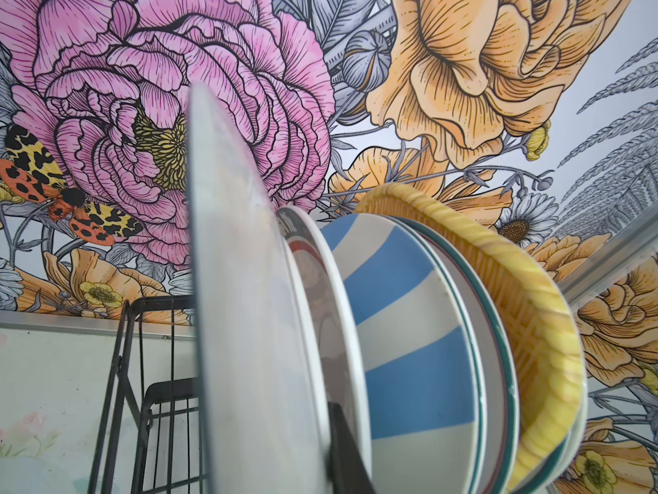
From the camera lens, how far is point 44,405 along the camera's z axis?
0.333 meters

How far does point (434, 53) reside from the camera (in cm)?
30.6

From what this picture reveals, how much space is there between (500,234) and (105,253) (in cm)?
61.5

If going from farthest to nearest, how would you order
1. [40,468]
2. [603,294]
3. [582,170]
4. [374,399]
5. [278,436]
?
1. [603,294]
2. [582,170]
3. [40,468]
4. [374,399]
5. [278,436]

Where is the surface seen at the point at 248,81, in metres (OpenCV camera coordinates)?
(-0.085, -0.160, 0.290)

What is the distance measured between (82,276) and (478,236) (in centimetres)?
52.6

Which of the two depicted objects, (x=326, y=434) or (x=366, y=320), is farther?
(x=366, y=320)

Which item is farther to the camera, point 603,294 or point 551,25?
point 603,294

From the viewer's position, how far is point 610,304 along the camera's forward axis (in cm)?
53.2

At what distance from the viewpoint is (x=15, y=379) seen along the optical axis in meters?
0.343

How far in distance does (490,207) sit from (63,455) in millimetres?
657

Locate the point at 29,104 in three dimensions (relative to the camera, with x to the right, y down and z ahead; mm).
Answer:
(-305, -136, 268)

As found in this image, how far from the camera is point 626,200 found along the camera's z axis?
47.0 cm

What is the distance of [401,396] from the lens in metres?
0.147

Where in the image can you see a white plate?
[238, 299]

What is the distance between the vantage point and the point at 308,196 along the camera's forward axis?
380 mm

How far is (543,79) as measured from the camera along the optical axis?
1.114 feet

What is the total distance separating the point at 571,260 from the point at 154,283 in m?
0.741
